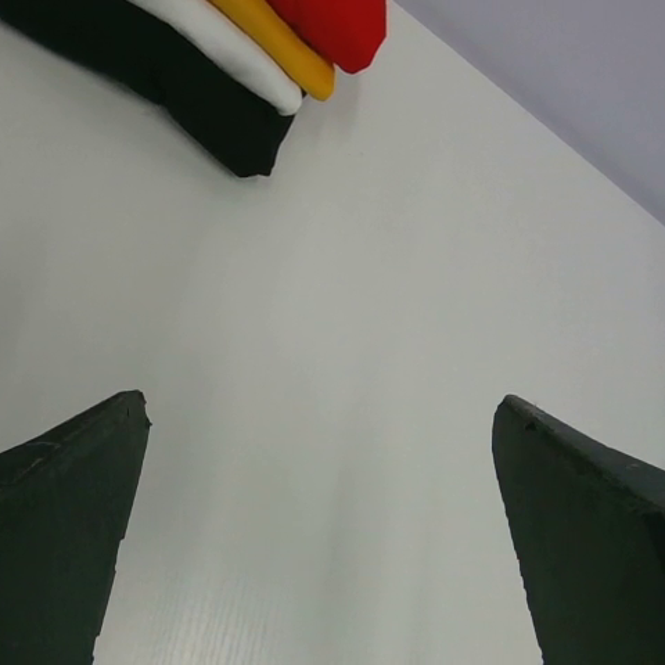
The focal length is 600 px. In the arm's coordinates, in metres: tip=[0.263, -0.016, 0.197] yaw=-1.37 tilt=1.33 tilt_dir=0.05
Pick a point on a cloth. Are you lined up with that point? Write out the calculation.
Cloth: pixel (101, 33)
Going straight down, the gripper lands at: (110, 500)
Error right in the image ~ -0.051 m
Error up in the image ~ 0.251 m
Image right, in the arm's axes = (cos(yaw), sin(yaw)) = (cos(-1.37), sin(-1.37)) = (0.199, -0.980)
Image up, in the arm's axes = (-sin(yaw), cos(yaw)) = (0.980, 0.199)
Move = error right * image right + error up * image up = -0.051 * (0.199, -0.980) + 0.251 * (0.980, 0.199) = (0.236, 0.100) m
Target = tip + move = (0.263, -0.016) + (0.236, 0.100) = (0.499, 0.084) m
Distance to move = sqrt(0.236**2 + 0.100**2) = 0.256 m
Lined up (within 0.02 m)? 0.256 >= 0.02, so no
